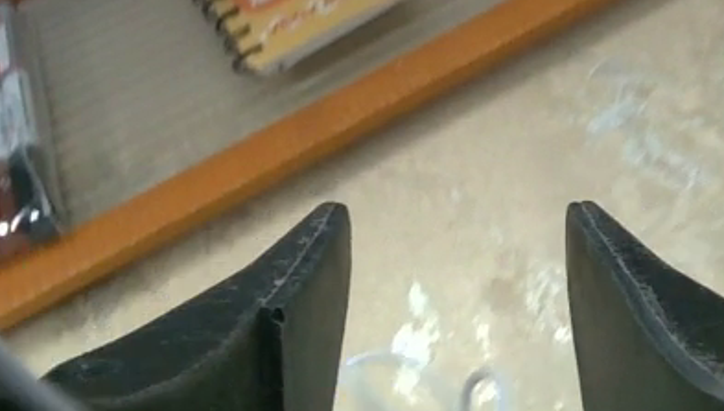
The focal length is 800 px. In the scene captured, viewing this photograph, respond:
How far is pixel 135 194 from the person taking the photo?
323 mm

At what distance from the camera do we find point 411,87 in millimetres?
301

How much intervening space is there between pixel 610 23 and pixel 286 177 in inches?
5.83

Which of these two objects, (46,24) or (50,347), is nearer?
(50,347)

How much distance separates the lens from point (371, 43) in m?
0.329

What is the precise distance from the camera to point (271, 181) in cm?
30.4

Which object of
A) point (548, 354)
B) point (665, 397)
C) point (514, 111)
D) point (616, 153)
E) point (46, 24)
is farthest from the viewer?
point (46, 24)

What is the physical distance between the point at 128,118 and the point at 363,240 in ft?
0.374

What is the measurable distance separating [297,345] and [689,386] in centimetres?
4.8

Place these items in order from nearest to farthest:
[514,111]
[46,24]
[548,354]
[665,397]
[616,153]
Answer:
[665,397]
[548,354]
[616,153]
[514,111]
[46,24]

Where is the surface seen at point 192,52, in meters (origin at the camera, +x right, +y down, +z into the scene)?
(-0.072, -0.066, 0.350)

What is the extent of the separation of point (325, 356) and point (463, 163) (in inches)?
7.77

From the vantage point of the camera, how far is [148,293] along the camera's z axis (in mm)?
314

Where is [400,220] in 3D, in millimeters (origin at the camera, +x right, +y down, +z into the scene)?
(15, 5, 302)

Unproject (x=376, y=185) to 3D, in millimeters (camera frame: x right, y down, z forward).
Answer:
(6, -8, 312)

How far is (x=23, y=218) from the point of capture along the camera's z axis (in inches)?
11.77

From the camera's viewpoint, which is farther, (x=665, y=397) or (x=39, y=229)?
(x=39, y=229)

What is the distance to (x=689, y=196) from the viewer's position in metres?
0.275

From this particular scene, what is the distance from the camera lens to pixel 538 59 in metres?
0.321

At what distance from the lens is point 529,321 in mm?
270

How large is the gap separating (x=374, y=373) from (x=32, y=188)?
0.461ft

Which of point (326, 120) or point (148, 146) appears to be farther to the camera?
point (148, 146)
